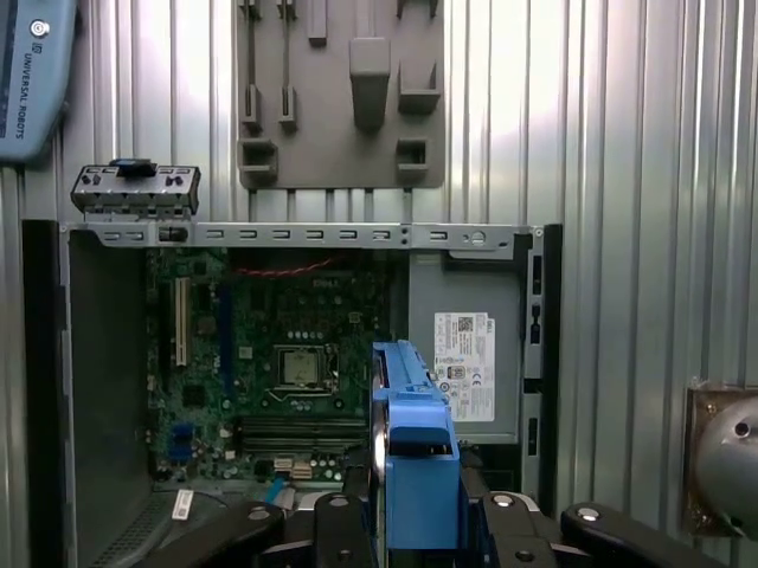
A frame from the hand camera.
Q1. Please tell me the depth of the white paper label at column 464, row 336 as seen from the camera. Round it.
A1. About 13 inches

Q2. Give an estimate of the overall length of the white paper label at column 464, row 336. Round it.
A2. About 3 inches

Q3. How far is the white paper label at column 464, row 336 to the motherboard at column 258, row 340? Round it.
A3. About 9 inches

